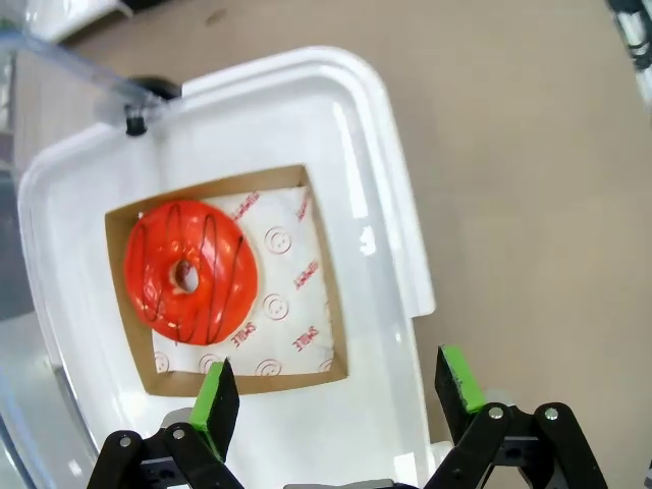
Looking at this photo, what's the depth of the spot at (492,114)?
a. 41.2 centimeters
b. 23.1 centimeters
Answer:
b. 23.1 centimeters
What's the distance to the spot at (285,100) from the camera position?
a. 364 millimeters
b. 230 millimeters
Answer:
b. 230 millimeters
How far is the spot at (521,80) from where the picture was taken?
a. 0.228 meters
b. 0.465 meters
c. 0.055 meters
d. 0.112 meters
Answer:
a. 0.228 meters
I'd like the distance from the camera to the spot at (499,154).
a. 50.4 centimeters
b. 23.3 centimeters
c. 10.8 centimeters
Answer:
b. 23.3 centimeters
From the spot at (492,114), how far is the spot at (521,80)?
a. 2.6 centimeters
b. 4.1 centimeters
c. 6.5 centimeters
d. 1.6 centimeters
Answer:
b. 4.1 centimeters
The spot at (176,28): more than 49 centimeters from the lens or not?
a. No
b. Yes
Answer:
a. No
